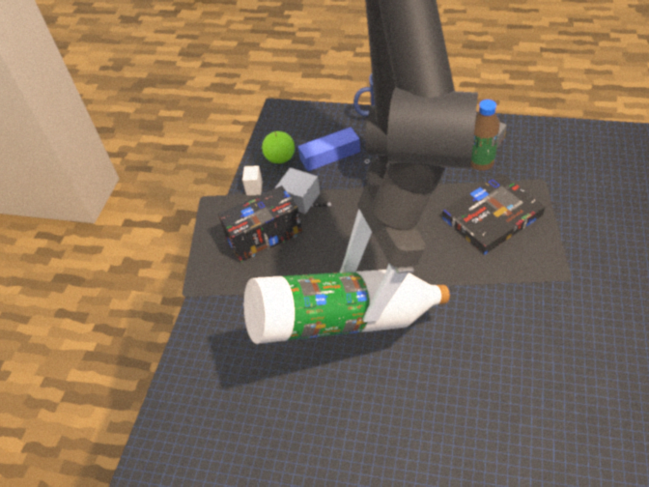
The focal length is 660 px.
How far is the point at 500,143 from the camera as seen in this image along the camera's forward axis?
4.428 ft

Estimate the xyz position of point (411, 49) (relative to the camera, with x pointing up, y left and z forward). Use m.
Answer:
(0.220, -0.099, 0.749)

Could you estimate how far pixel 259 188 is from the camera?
1308mm

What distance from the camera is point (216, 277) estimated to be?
1200 mm

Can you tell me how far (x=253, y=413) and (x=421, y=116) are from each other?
54.4 cm

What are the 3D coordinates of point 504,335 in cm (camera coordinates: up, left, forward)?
(-15.0, -29.2, 106.9)

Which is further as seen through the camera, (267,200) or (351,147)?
(351,147)

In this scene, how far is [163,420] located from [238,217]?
0.366m

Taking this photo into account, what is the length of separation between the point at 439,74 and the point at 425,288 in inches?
13.92

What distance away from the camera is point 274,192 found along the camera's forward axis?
3.989 feet

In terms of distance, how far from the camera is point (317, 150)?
133.5 centimetres

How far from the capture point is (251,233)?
1176mm

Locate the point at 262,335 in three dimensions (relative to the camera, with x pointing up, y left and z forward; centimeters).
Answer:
(-12.1, 8.2, 87.7)

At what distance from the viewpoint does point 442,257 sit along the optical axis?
1180 millimetres

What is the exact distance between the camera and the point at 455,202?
122.6cm

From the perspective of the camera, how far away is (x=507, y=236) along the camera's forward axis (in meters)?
1.182

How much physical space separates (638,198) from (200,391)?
33.97 inches

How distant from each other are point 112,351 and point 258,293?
4.639ft

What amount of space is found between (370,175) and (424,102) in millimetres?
541
